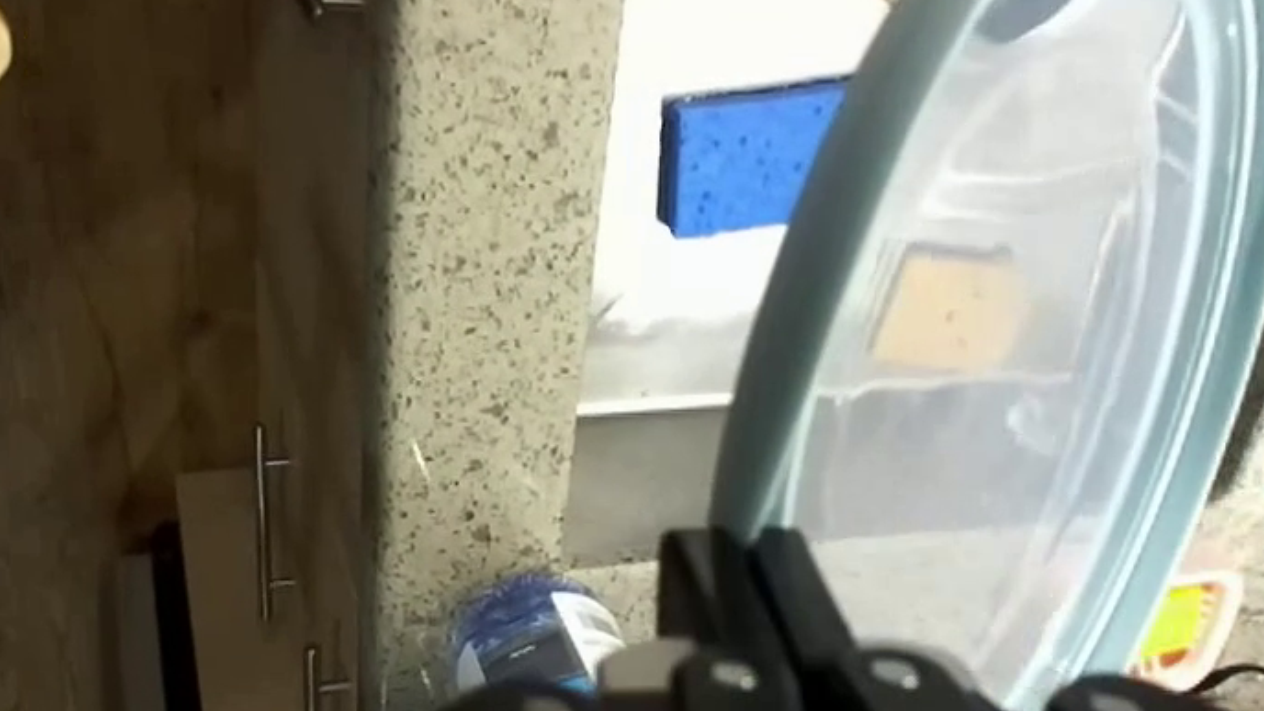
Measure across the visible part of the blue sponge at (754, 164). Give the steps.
True span ~ 7.4 cm
Opposite edges: (745, 89), (763, 226)
Span in the image = sqrt((763 - 745)**2 + (226 - 89)**2) = 138 px
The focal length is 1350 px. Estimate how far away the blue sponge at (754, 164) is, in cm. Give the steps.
Depth = focal length * true span / span in the image = 1350 * 7.4 / 138 = 72.4 cm
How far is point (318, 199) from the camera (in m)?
0.738
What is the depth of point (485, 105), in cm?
51.6
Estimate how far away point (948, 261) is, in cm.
17.5
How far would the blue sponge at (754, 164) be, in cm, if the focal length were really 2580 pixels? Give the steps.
Depth = focal length * true span / span in the image = 2580 * 7.4 / 138 = 138.3 cm
